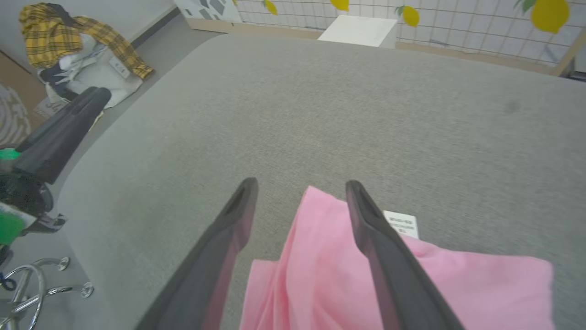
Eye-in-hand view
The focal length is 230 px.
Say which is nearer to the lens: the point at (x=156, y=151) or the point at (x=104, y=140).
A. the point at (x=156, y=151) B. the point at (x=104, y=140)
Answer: A.
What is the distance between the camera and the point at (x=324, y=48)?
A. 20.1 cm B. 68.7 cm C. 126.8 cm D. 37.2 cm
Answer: D.
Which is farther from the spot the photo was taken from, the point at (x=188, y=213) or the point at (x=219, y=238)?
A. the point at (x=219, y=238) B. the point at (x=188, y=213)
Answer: B.
